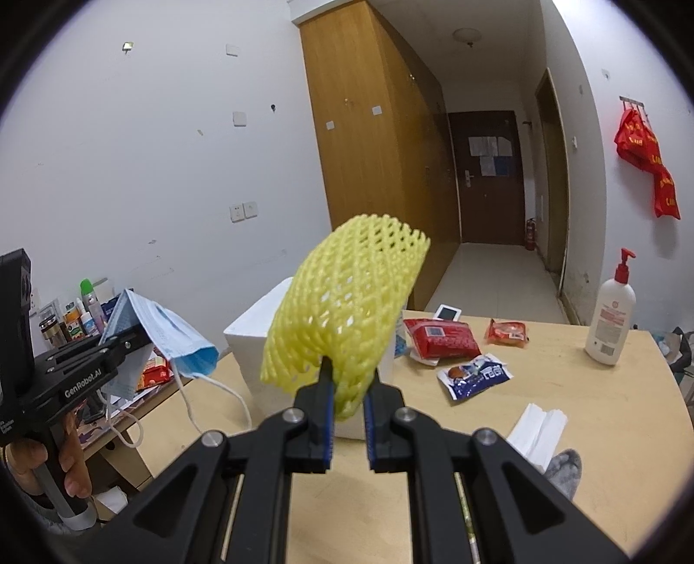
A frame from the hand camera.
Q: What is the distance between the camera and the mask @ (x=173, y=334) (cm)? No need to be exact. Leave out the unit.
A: 15
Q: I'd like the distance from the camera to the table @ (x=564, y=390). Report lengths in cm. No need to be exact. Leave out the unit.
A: 28
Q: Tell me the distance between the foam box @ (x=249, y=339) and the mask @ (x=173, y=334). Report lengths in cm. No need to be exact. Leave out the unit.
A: 13
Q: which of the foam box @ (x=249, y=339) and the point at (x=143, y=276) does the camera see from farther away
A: point at (x=143, y=276)
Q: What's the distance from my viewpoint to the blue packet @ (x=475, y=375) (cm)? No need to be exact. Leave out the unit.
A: 35
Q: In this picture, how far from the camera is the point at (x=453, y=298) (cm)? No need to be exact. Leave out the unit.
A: 223
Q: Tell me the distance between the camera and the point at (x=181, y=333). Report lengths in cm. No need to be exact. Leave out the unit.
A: 16
